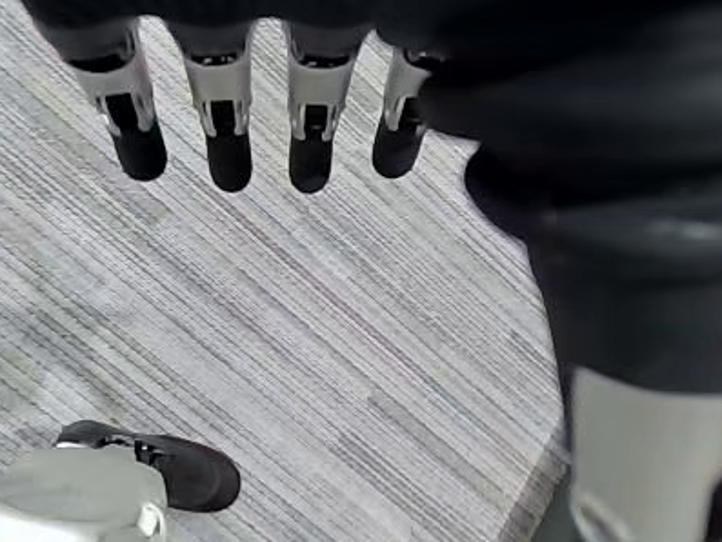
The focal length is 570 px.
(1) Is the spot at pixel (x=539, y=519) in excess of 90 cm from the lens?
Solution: no
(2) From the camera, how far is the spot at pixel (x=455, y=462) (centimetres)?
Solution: 67.2 cm
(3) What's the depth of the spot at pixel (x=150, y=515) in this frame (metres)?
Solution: 0.283 m
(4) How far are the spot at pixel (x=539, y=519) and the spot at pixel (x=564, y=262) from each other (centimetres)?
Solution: 74.5 cm
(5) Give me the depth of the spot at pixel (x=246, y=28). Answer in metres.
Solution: 0.133 m
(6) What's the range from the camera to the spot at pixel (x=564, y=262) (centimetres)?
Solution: 5.5 cm
